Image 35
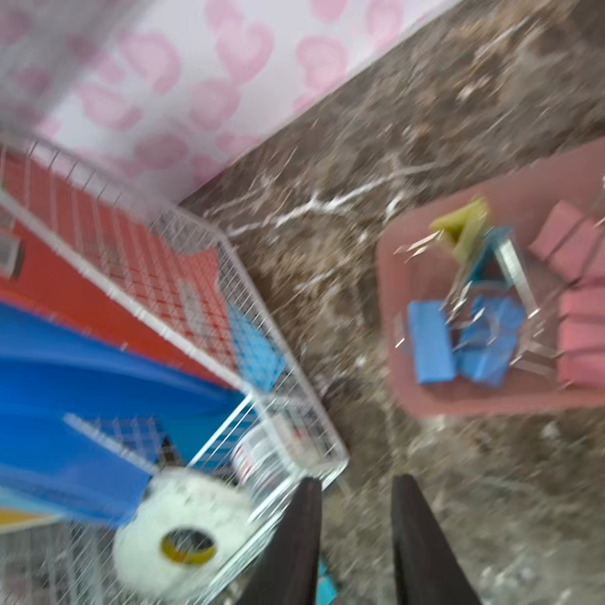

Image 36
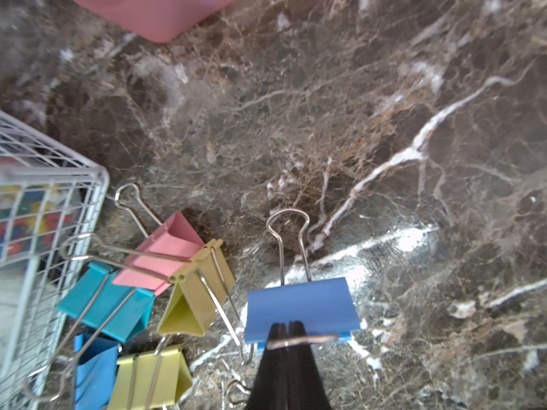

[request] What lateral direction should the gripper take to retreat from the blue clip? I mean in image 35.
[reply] left
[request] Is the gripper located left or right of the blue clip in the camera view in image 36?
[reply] right
